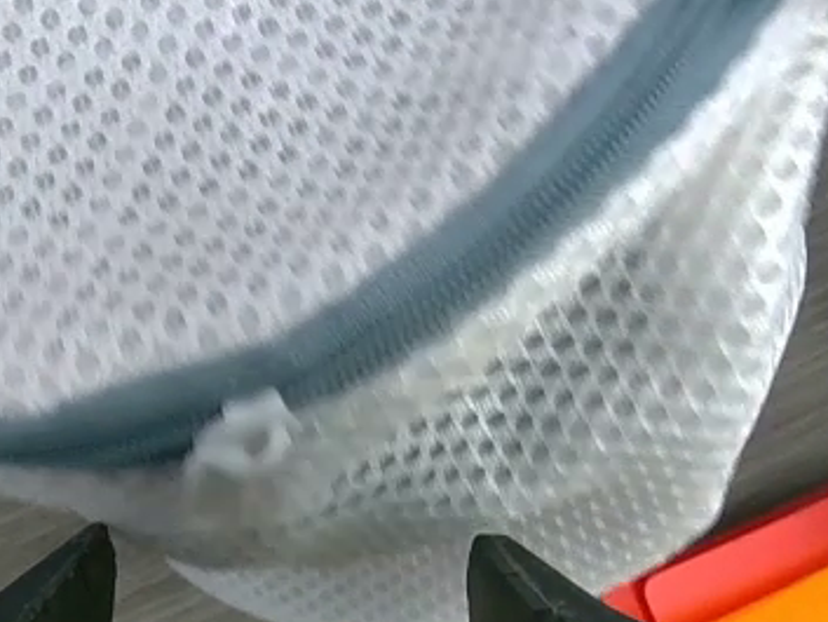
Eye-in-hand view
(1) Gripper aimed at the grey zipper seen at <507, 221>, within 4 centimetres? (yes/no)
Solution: No.
